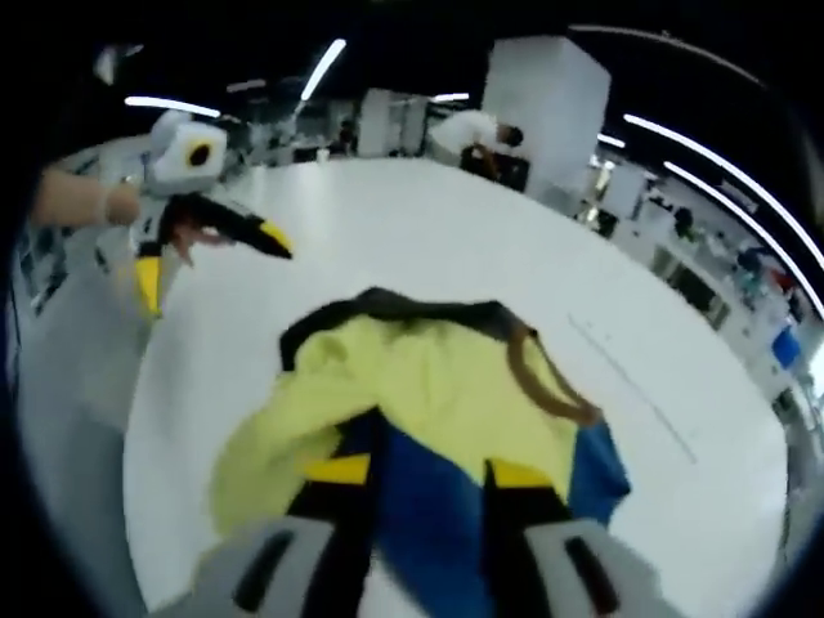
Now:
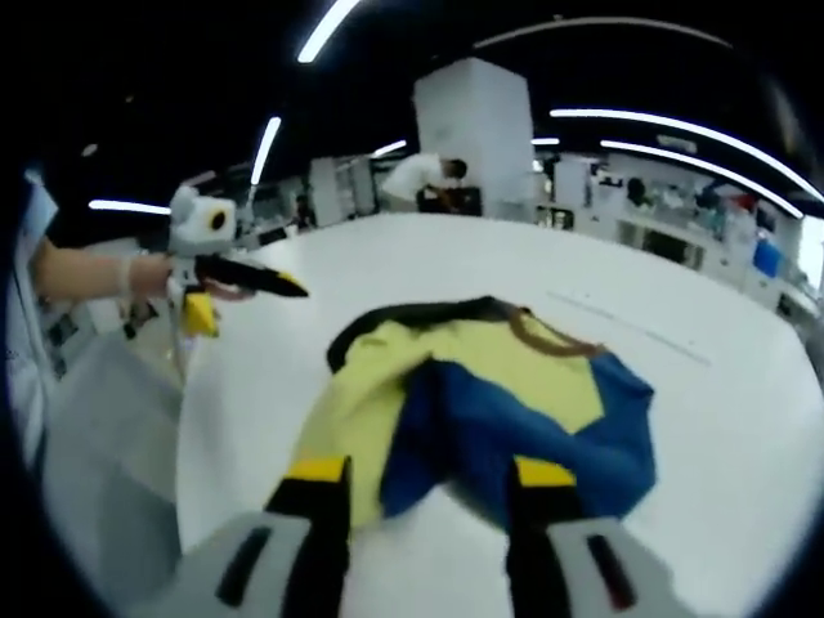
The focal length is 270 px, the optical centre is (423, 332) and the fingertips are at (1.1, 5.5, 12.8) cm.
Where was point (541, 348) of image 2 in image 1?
[532, 393]
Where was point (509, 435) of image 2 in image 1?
[447, 524]
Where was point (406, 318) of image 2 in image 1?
[387, 314]
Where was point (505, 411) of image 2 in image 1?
[450, 490]
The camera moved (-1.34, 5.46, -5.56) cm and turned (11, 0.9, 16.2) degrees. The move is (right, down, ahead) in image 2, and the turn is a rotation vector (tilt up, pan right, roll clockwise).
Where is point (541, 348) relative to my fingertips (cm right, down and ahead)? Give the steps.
In image 1: (532, 393)
Lens distortion: small
With the camera's turn undone = (532, 393) rotated by (-11, -0.9, -16.2) degrees = (553, 414)
Parallax in y = 414 − 348 = 66 px
Pixels from centre = 414 − 332 = 82 px
Depth = (focal length × move down − pixels from centre × move ahead) ÷ parallax = (270 × 5.46 − 82 × (-5.56)) ÷ 66 = (1474.2 − (-455.92)) ÷ 66 = 1930.12 ÷ 66 = 29.2 cm
Right of the camera ≈ 13.6 cm
Down from the camera ≈ 1.8 cm
From the fingertips = (right, down, depth) − fingertips = (13.6, 1.8, 29.2) − (1.1, 5.5, 12.8) = (12.5, -3.7, 16.4) cm
Between the fingers? no
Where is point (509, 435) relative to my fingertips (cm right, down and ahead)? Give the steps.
In image 1: (447, 524)
Lens distortion: too large to triangulate
Depth by eye ≈ 15.2 cm
Right of the camera ≈ 5.3 cm
Down from the camera ≈ 6.4 cm
From the fingertips = (right, down, depth) − fingertips = (5.3, 6.4, 15.2) − (1.1, 5.5, 12.8) = (4.2, 0.9, 2.4) cm
Between the fingers? no
